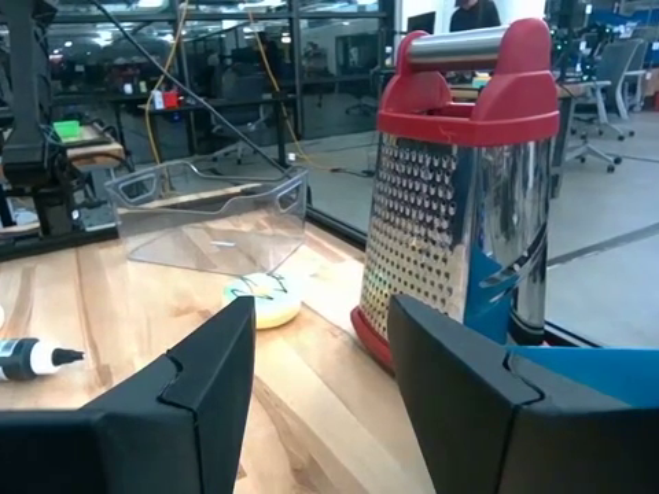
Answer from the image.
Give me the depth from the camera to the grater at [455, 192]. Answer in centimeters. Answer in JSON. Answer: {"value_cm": 28.8}
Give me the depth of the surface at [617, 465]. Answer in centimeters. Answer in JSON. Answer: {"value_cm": 4.6}
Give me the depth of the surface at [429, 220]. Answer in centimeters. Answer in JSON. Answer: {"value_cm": 30.7}
